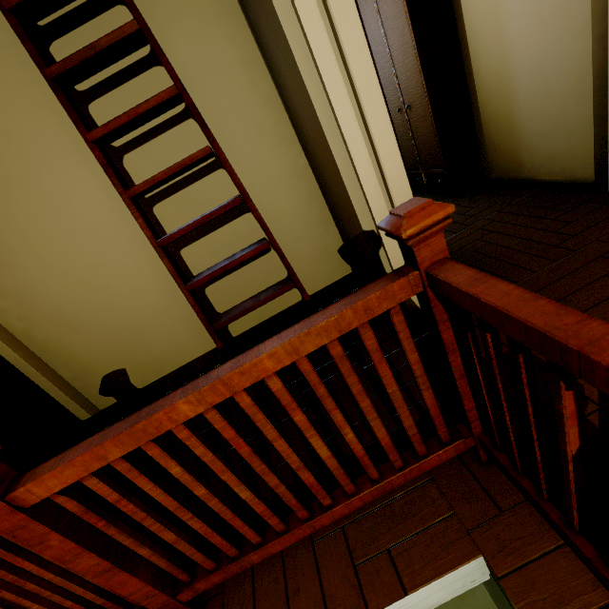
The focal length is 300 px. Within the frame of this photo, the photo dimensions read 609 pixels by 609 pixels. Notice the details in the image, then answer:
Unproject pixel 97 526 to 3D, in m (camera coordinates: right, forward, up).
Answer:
(-0.67, 0.98, -0.72)

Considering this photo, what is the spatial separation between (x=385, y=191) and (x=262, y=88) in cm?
115

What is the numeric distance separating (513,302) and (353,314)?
372mm

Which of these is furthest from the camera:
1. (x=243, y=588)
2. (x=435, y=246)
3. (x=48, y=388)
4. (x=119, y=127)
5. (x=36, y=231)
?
(x=48, y=388)

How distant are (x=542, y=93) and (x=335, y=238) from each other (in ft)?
6.76

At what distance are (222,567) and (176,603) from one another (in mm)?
225

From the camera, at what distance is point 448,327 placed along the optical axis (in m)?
0.92

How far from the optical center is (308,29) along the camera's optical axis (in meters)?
1.42

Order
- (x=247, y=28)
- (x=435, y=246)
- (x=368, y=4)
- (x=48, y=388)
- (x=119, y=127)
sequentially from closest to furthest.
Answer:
1. (x=435, y=246)
2. (x=119, y=127)
3. (x=247, y=28)
4. (x=48, y=388)
5. (x=368, y=4)

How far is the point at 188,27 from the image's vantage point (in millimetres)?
1892

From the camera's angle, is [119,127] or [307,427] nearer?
[307,427]

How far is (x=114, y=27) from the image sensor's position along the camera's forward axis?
1.82 metres

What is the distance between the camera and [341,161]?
1718 mm

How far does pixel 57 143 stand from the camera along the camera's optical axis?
78.0 inches

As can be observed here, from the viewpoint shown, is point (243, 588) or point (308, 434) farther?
point (243, 588)

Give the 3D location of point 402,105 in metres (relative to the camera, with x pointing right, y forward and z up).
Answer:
(1.16, 3.57, 2.34)

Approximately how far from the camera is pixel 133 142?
2.06 metres

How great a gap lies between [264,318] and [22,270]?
182cm

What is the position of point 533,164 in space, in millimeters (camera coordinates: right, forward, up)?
(2184, 2906, 1340)

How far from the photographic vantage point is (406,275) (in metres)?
0.83

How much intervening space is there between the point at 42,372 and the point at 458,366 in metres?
3.01

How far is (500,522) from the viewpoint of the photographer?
3.47ft

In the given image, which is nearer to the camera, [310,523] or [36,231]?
[310,523]
